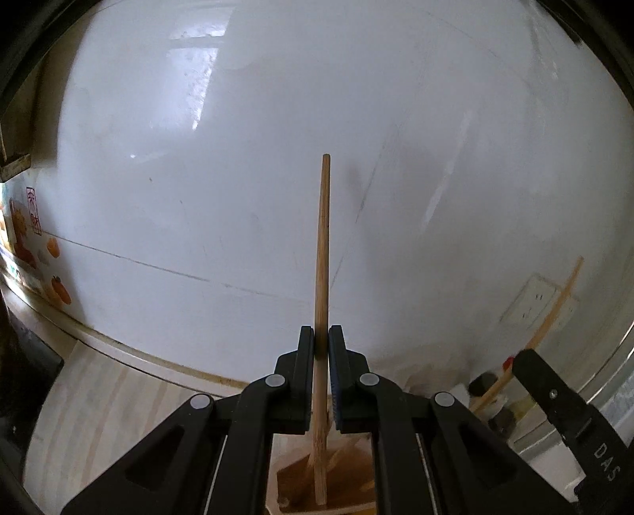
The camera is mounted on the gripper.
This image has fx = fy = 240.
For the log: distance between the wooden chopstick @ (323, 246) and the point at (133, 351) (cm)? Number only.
37.8
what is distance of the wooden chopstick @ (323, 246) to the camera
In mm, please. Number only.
130
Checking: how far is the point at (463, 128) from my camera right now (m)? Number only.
0.145
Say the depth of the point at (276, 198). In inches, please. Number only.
7.1
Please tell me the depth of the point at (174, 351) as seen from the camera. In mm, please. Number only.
290
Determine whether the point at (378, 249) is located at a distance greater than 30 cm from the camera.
No
